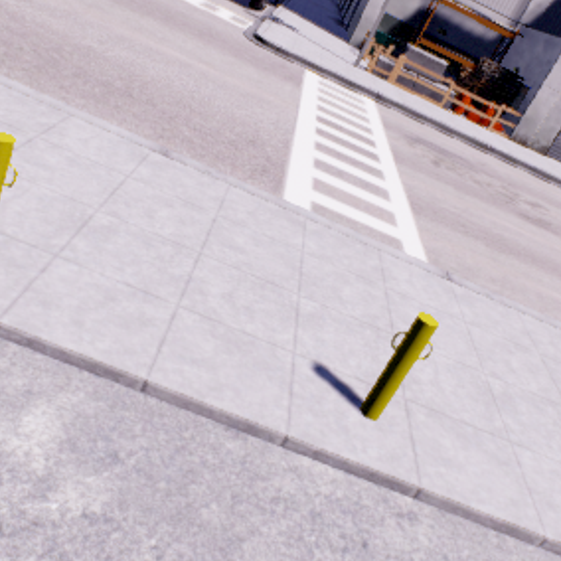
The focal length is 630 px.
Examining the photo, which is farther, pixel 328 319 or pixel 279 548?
pixel 328 319

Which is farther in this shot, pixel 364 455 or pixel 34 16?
pixel 34 16

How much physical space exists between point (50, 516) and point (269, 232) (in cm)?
541

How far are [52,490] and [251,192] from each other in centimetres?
627

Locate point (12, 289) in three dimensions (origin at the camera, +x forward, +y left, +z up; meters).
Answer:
(5.63, 2.36, -0.06)

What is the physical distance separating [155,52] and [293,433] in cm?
1304

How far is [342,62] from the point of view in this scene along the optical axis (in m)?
27.5

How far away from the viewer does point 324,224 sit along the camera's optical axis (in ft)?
33.0

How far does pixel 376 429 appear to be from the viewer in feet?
20.3

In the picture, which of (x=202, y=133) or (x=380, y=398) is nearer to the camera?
(x=380, y=398)

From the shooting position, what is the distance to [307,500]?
5259 millimetres

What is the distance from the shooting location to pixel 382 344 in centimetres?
762

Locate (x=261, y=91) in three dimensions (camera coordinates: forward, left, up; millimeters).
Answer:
(17265, 511, 5290)

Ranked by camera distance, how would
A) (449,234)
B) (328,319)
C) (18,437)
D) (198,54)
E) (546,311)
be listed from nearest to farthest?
1. (18,437)
2. (328,319)
3. (546,311)
4. (449,234)
5. (198,54)

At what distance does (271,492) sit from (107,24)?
48.2 ft

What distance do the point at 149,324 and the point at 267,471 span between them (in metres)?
1.76

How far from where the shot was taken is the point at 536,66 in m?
29.6

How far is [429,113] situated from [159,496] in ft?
77.0

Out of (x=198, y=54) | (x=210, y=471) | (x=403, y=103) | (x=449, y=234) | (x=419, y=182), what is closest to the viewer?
(x=210, y=471)

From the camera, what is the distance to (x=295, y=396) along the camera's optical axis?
6.08 metres

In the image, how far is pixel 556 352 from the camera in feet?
31.9

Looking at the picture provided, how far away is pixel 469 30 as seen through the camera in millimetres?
34352

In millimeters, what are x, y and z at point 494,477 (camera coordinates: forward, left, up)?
(6363, -2118, -1914)
